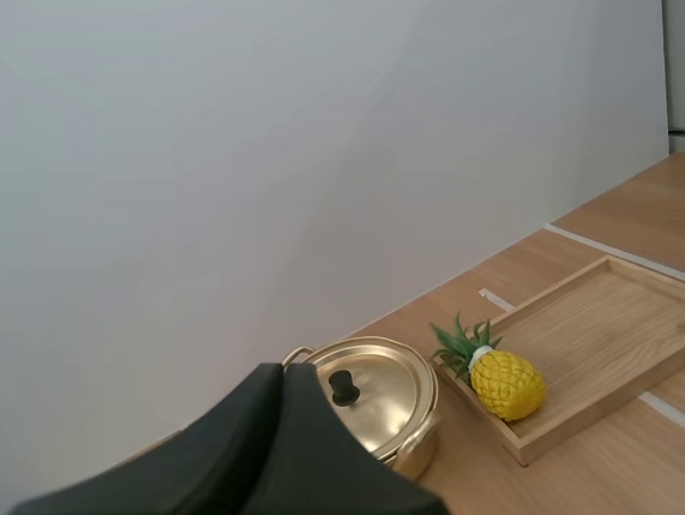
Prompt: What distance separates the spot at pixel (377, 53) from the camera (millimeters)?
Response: 554 millimeters.

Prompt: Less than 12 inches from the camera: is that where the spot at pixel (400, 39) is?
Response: No.

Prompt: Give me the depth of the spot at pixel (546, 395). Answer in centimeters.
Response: 45.8 centimeters.

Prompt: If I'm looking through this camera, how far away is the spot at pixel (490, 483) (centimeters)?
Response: 41.3 centimeters.

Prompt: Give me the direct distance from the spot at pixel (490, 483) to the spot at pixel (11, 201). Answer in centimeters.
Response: 54.5 centimeters.

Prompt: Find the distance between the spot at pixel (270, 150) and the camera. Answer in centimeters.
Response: 55.0 centimeters.

